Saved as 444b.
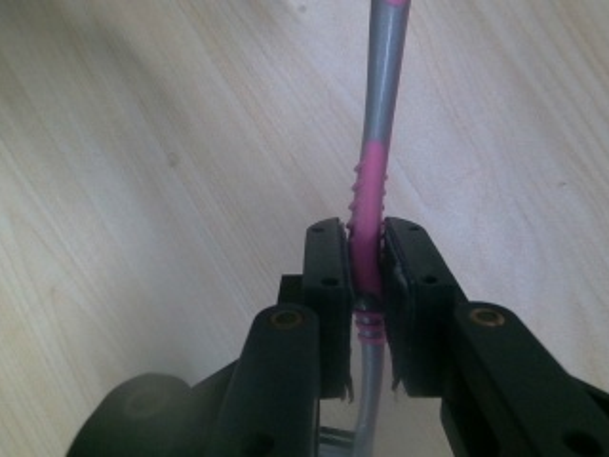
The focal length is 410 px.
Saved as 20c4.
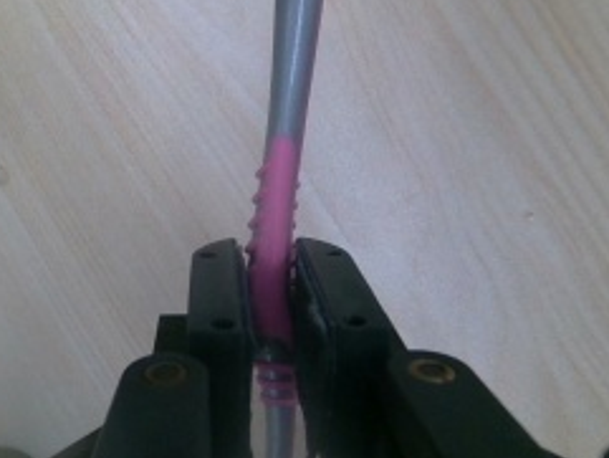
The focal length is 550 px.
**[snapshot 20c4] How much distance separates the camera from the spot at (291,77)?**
85 millimeters.

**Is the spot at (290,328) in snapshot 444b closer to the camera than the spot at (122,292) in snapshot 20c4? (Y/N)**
Y.

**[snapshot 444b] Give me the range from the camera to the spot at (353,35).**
171 millimeters.

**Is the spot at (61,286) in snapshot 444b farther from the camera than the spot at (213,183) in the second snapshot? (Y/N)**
Y.

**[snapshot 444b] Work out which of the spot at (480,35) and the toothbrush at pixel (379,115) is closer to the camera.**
The toothbrush at pixel (379,115).

